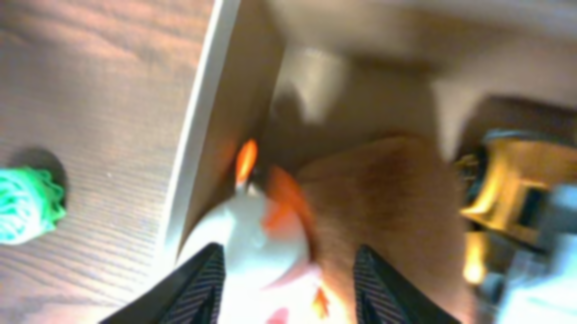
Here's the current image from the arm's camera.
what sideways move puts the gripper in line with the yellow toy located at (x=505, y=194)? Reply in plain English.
98mm right, more or less.
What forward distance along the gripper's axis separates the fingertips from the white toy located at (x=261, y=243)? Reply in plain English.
The white toy located at (x=261, y=243) is 14mm ahead.
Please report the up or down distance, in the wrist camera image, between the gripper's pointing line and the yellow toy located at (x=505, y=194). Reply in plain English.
Go 3mm up.
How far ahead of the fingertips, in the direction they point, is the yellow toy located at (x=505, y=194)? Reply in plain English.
41mm or so.
